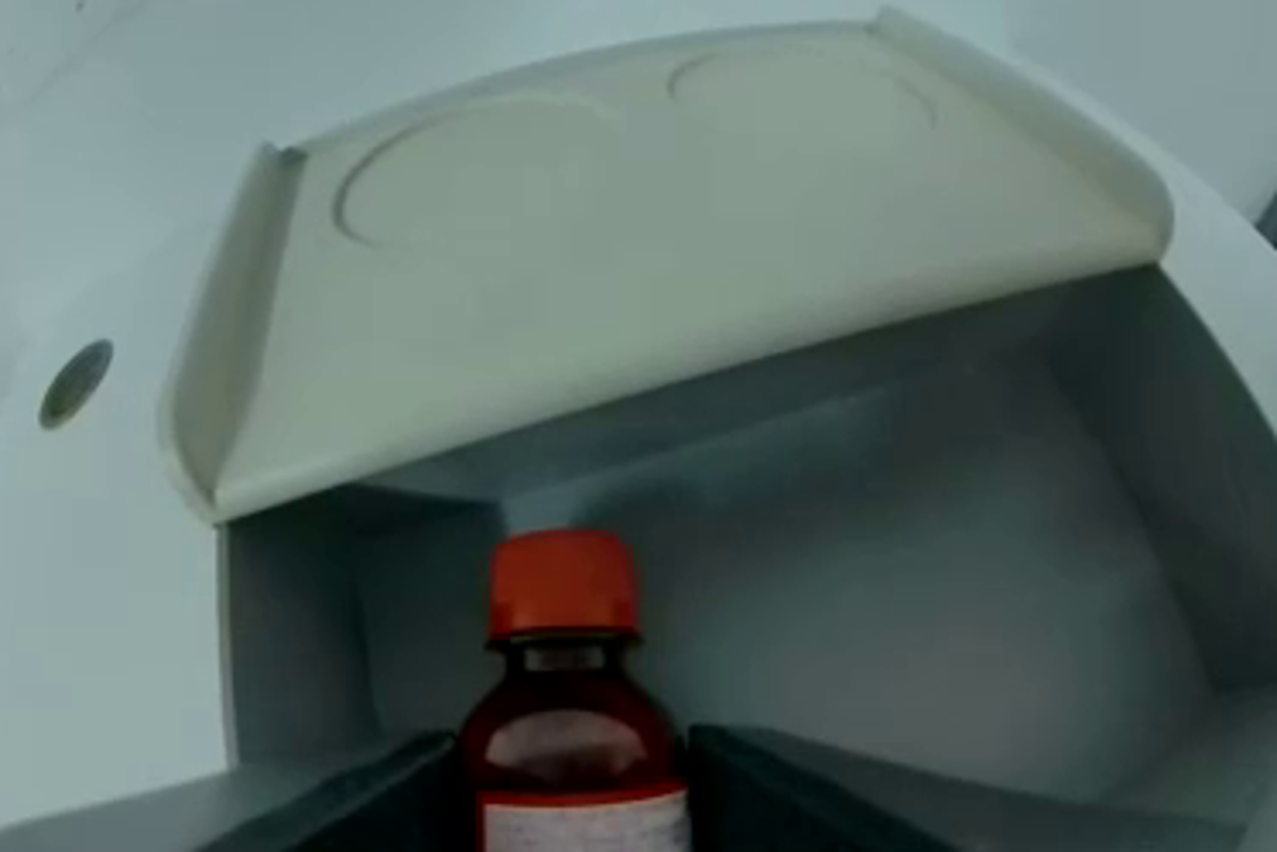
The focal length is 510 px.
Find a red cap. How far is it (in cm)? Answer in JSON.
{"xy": [570, 576], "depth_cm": 9.5}
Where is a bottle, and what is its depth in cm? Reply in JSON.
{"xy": [570, 754], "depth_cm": 8.2}
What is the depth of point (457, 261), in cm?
9.6
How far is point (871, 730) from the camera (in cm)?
10.0
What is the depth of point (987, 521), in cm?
11.4
